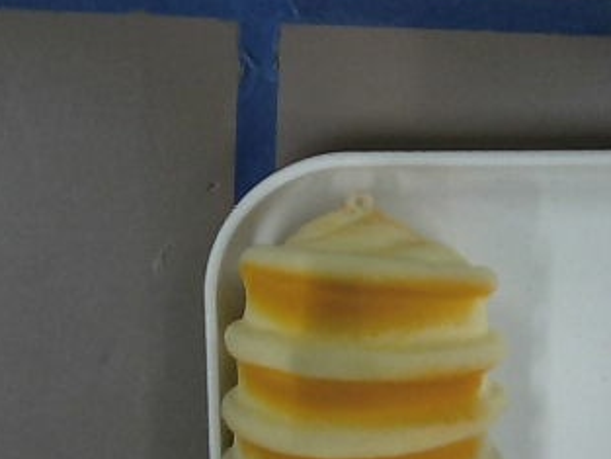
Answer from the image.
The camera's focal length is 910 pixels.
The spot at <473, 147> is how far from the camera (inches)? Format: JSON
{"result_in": 8.8}
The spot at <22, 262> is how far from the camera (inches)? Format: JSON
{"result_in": 8.9}
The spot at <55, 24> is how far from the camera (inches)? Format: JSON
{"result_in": 8.4}
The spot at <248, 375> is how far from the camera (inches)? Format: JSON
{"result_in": 8.0}
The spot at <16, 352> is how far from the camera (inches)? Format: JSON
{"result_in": 9.1}
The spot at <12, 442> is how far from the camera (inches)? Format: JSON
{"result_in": 9.4}
